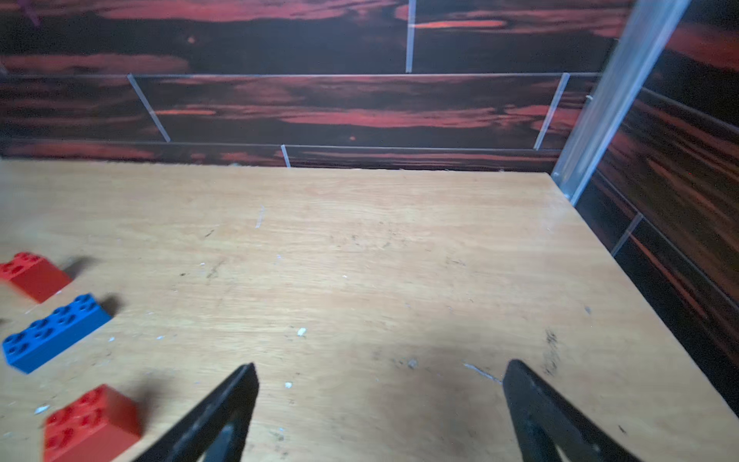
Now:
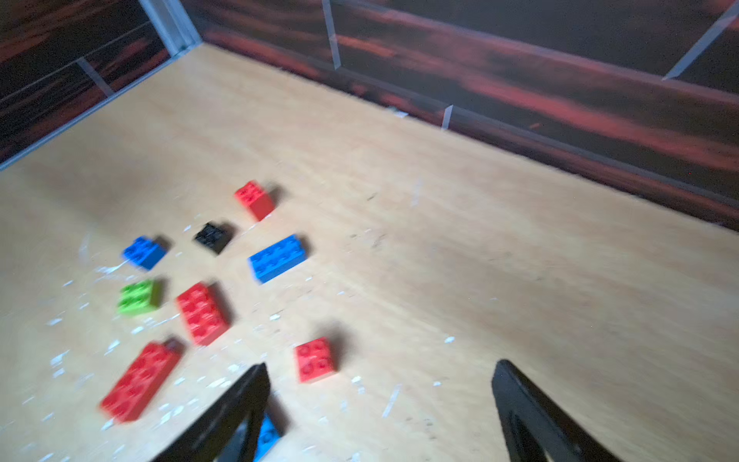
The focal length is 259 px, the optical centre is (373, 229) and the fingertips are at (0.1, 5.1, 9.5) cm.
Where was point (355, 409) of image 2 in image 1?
out of view
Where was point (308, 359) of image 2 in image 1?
[65, 425]
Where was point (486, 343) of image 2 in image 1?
[342, 319]
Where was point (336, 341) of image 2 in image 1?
[144, 398]
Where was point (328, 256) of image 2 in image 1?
[144, 306]
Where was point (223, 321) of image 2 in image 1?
out of view
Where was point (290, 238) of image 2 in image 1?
[78, 299]
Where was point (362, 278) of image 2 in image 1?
[190, 312]
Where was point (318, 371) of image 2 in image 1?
[78, 434]
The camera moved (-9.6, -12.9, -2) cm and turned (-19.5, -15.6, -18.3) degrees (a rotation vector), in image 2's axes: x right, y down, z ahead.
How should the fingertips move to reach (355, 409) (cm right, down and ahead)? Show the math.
Match in image 1: out of view, so can't triangulate
Estimated depth ≈ 26.5 cm
Right of the camera ≈ -1.9 cm
Down from the camera ≈ 17.3 cm
Offset = (right, down, depth) - fingertips = (-1.9, 17.3, 26.5) - (0.1, 5.1, 9.5) = (-2.0, 12.2, 17.0) cm
If I closed now, would that point be between the fingertips? no
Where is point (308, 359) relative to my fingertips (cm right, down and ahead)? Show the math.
Match in image 1: (65, 425)
Lens distortion: small
Corrected for the turn = (65, 425) rotated by (19.5, 15.6, 18.3) degrees = (197, 225)
Disparity in y = 225 - 359 = -134 px
Pixels from centre = 225 - 229 = -4 px
Depth = (focal length * move down - pixels from centre * move ahead) / disparity = (259 * (-12.9) - (-4) * (-2)) / (-134) = (-3341.1 - 8) / (-134) = -3349.1 / (-134) = 25.0 cm
Right of the camera ≈ -6.3 cm
Down from the camera ≈ 11.7 cm
Offset = (right, down, depth) - fingertips = (-6.3, 11.7, 25.0) - (0.1, 5.1, 9.5) = (-6.4, 6.6, 15.5) cm
If I closed now, would that point be between the fingertips? no
